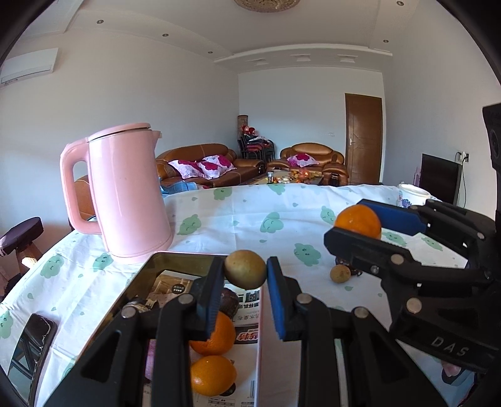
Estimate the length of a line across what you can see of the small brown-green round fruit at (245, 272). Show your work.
Actual size ~ 2.4 cm
Edges: (245, 249), (245, 290)
Apparent size = 290 - 249 = 41 px
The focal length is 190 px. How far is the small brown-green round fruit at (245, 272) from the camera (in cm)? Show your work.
Depth = focal length * actual size / apparent size = 190 * 2.4 / 41 = 11.1 cm
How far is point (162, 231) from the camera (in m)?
0.321
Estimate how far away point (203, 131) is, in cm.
336.3
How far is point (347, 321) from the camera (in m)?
0.063
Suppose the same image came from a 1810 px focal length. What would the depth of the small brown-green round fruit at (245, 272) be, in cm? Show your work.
Depth = focal length * actual size / apparent size = 1810 * 2.4 / 41 = 106.0 cm
